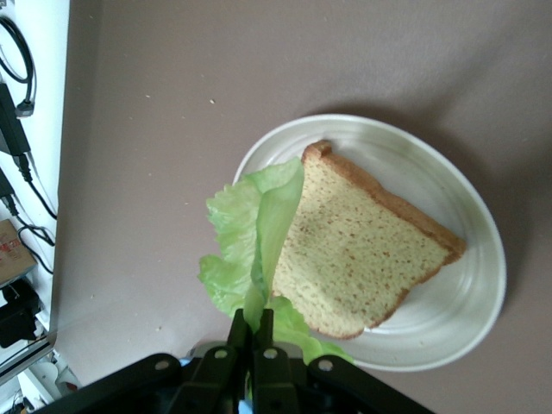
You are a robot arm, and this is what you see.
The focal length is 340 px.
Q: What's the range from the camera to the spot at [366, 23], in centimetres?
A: Somewhere near 19.2cm.
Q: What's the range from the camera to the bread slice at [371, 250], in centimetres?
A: Somewhere near 21.8cm.
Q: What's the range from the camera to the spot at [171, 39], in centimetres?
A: Somewhere near 27.8cm.
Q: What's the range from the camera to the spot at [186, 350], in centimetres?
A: Somewhere near 50.8cm.
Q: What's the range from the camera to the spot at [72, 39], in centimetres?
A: Somewhere near 35.4cm.
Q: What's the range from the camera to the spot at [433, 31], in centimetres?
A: Somewhere near 17.5cm.
